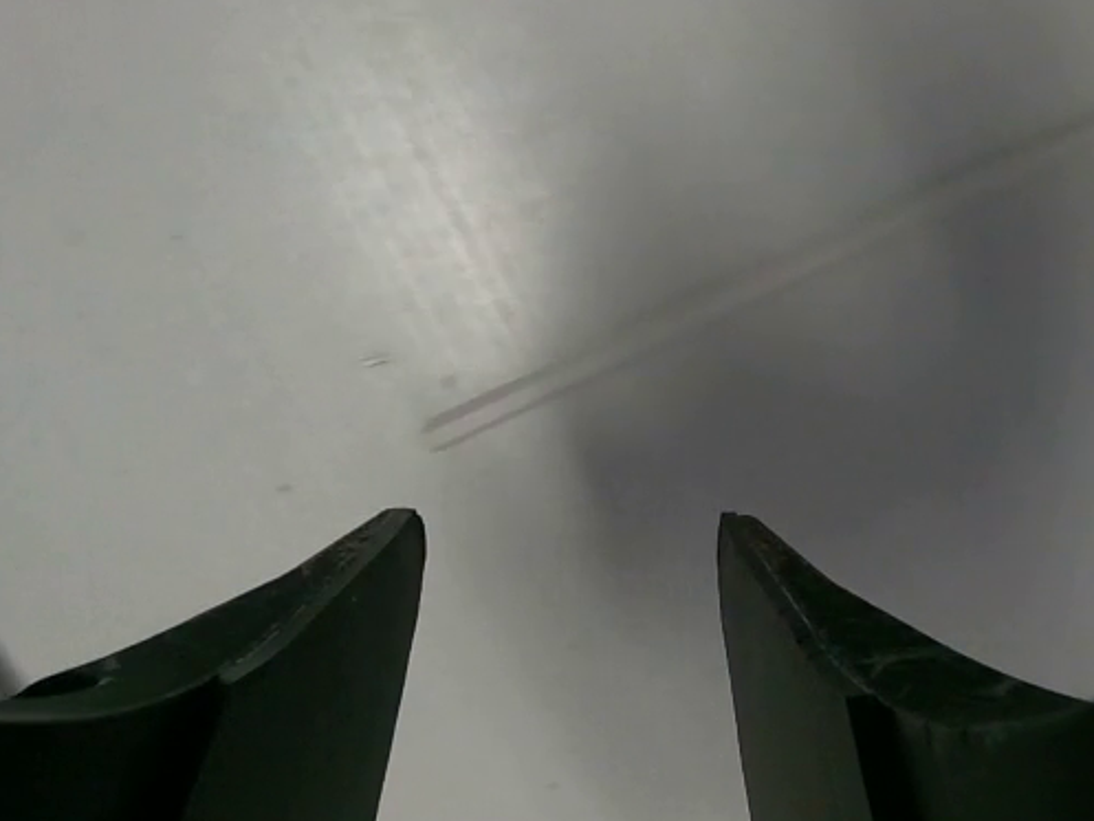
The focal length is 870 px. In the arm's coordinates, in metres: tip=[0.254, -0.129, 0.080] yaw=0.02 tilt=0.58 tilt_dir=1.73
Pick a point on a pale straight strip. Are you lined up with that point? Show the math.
Pale straight strip: pixel (1002, 170)
Where the gripper would land: (605, 418)
Offset right in the image ≈ 0.089 m
Offset up in the image ≈ 0.059 m
Image right, in the arm's axes = (cos(yaw), sin(yaw)) = (cos(0.02), sin(0.02)) = (1.000, 0.020)
Image up, in the arm's axes = (-sin(yaw), cos(yaw)) = (-0.020, 1.000)
Move = offset right × image right + offset up × image up = 0.089 × (1.000, 0.020) + 0.059 × (-0.020, 1.000) = (0.088, 0.061) m
Goal = tip + move = (0.254, -0.129) + (0.088, 0.061) = (0.342, -0.068) m
Length of the move = √(0.088² + 0.061²) = 0.107 m
Lined up (within 0.02 m)? 0.107 ≥ 0.02, so no
